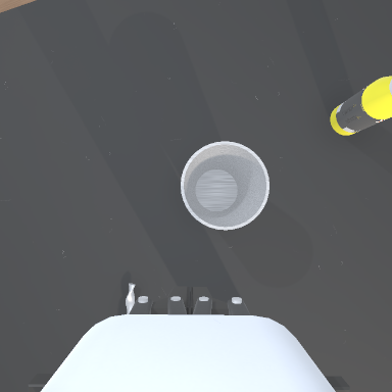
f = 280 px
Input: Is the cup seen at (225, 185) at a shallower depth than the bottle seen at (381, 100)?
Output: No
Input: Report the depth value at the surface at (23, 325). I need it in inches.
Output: 14.3 inches
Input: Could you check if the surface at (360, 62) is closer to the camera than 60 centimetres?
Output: Yes
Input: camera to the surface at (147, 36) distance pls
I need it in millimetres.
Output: 379 millimetres
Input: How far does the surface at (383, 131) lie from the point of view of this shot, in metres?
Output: 0.380 metres
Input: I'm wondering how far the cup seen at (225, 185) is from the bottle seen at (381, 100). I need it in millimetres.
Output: 189 millimetres
